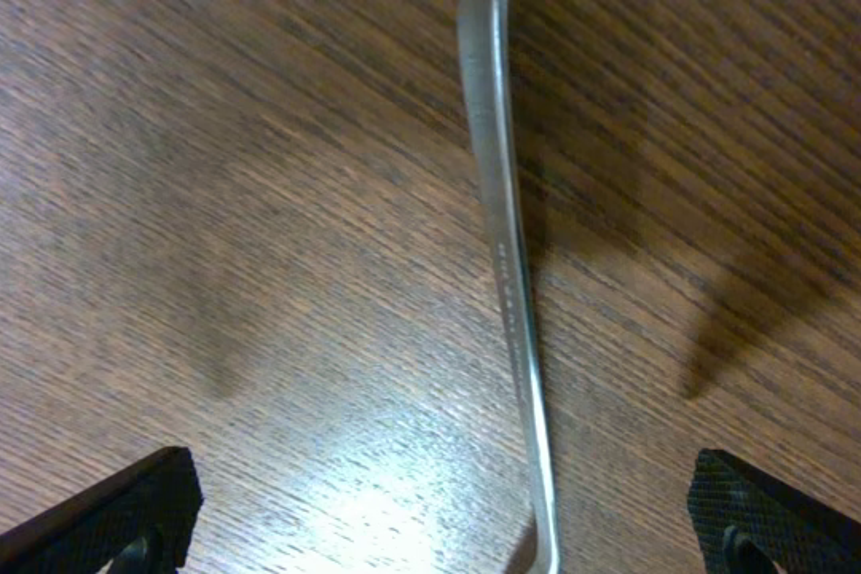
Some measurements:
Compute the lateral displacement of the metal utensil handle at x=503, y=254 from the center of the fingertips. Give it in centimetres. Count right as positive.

1.2

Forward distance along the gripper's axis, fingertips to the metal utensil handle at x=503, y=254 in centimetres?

1.9

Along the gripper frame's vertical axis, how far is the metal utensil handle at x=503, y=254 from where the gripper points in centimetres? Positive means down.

-3.6

